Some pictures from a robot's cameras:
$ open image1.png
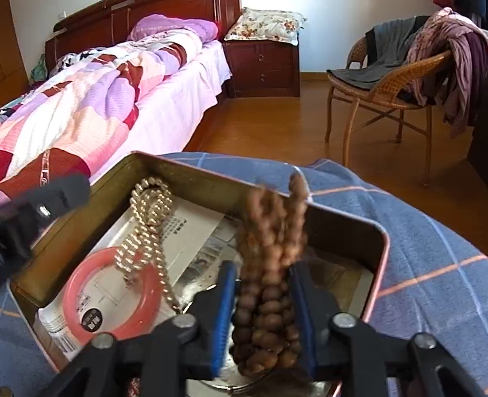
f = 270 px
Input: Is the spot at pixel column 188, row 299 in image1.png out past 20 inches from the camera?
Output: no
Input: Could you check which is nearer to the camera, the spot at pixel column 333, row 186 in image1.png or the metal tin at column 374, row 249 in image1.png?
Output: the metal tin at column 374, row 249 in image1.png
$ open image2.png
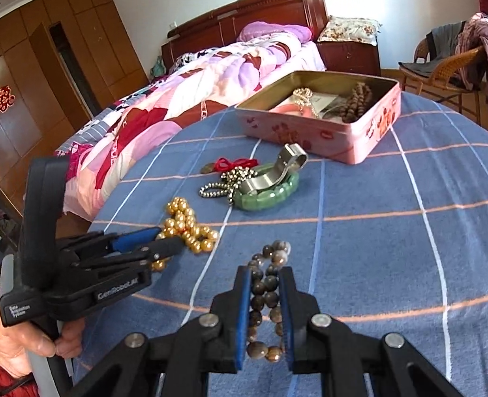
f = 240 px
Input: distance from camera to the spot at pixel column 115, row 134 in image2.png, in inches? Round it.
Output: 40 inches
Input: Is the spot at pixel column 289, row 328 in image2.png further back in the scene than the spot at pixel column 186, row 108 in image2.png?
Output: no
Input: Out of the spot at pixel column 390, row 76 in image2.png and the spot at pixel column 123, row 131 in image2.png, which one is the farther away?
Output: the spot at pixel column 390, row 76 in image2.png
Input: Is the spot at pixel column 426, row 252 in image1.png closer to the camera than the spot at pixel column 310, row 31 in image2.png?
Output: yes
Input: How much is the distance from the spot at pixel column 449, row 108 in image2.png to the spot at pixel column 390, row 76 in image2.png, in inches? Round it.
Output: 86 inches
